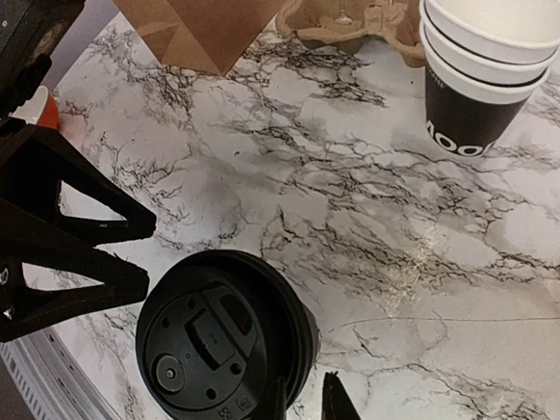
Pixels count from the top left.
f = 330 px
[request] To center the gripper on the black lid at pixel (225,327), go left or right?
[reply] Left.
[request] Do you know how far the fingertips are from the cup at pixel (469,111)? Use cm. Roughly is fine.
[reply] Around 18 cm.
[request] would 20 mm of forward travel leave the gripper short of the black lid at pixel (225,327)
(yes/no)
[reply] Yes.
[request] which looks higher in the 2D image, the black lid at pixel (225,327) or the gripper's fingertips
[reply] The black lid at pixel (225,327).
